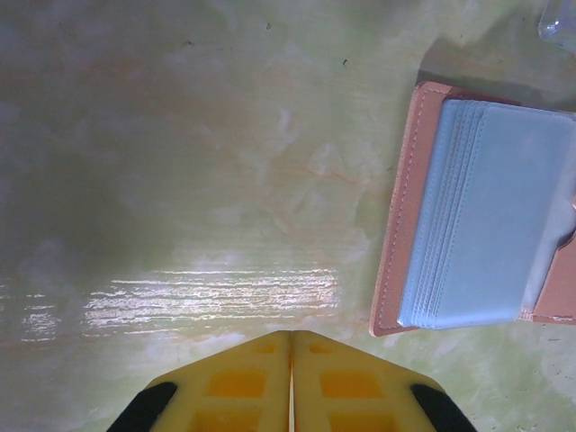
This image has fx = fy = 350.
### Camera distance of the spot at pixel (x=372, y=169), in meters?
0.135

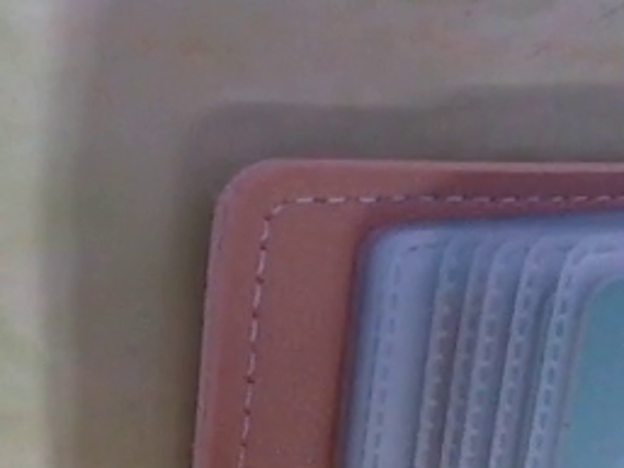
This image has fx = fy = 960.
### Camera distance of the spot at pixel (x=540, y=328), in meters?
0.084

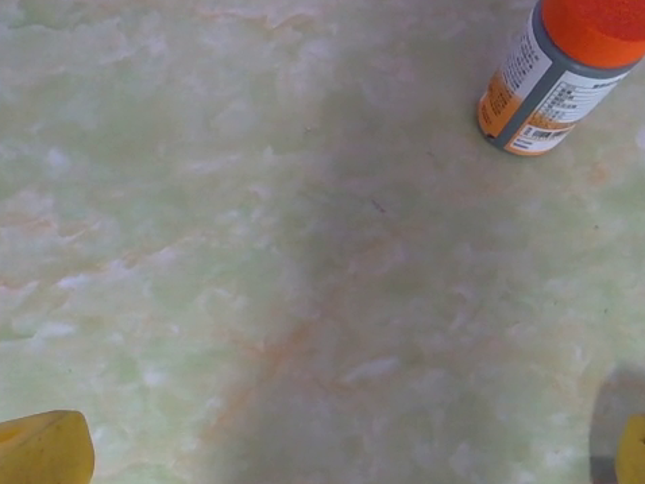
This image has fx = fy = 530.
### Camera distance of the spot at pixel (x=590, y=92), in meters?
0.232

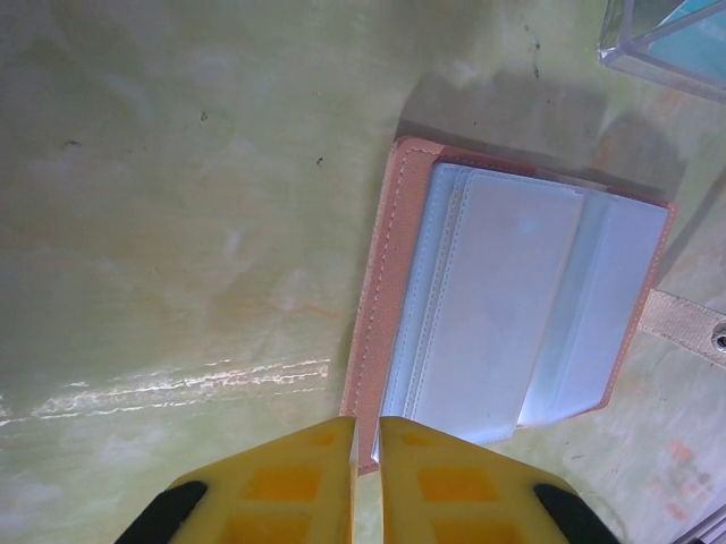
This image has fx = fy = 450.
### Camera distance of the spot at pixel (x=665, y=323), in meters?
0.214

